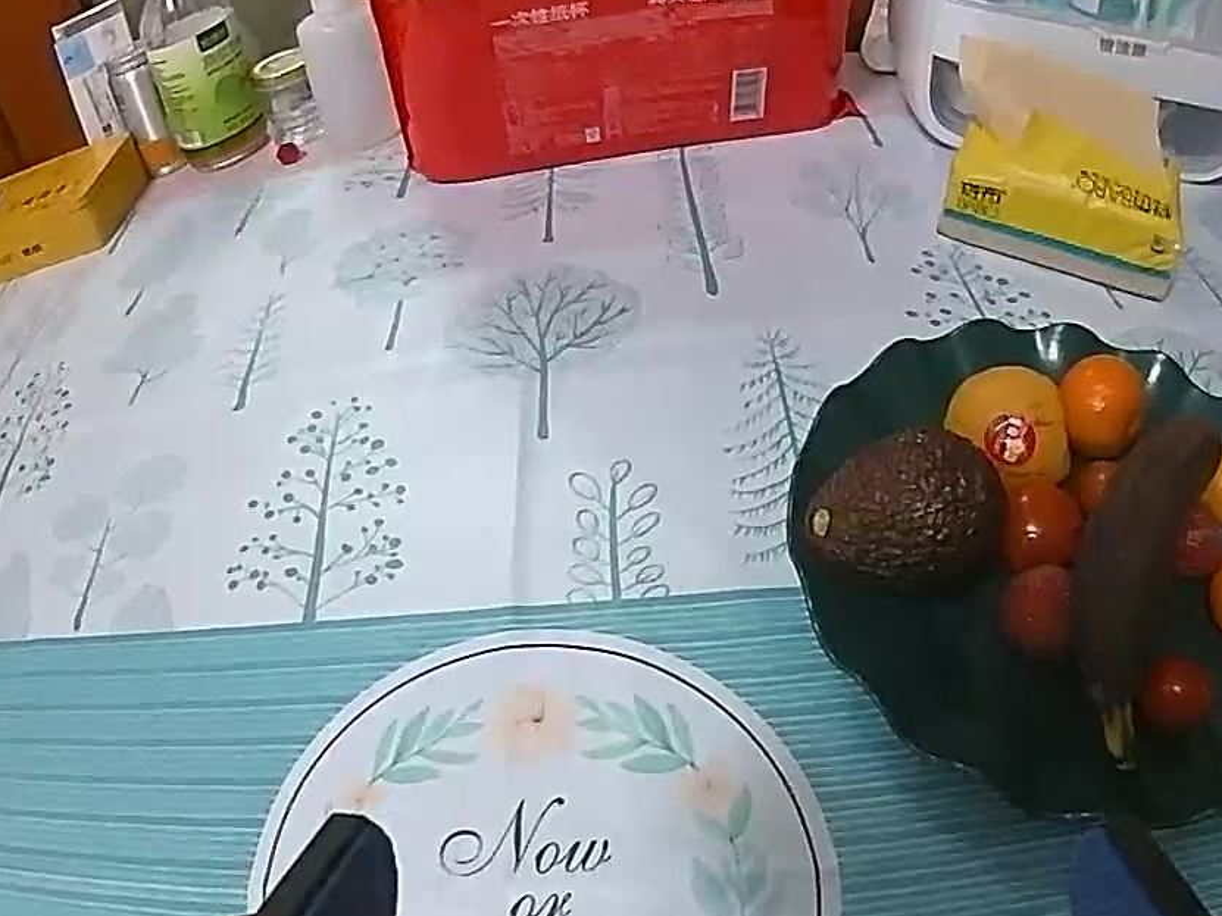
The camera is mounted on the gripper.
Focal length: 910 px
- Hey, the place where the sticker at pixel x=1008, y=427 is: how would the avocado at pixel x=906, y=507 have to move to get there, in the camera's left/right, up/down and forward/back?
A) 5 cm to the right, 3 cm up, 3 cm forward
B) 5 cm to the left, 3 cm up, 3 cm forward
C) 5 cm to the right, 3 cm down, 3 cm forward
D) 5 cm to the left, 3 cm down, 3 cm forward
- A
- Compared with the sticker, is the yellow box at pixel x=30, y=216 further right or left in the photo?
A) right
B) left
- B
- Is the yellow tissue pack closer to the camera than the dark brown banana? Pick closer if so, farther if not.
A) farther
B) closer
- A
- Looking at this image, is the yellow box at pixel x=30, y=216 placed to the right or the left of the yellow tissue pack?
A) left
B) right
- A
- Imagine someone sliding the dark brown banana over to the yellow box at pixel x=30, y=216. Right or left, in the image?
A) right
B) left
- B
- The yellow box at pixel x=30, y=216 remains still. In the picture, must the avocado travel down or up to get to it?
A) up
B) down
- A
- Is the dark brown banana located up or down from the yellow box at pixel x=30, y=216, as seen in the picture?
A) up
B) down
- B
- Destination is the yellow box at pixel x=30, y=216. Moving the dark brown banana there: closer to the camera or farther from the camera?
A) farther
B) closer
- A
